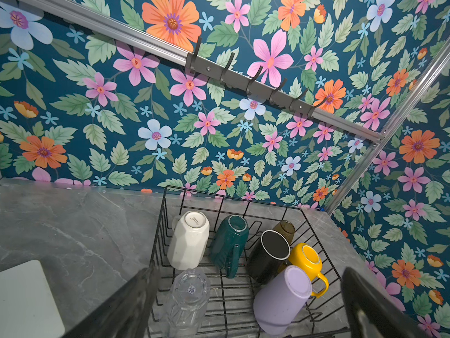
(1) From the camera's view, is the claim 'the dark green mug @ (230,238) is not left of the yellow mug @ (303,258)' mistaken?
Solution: Yes
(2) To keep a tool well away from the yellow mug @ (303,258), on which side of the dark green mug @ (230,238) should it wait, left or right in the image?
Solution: Left
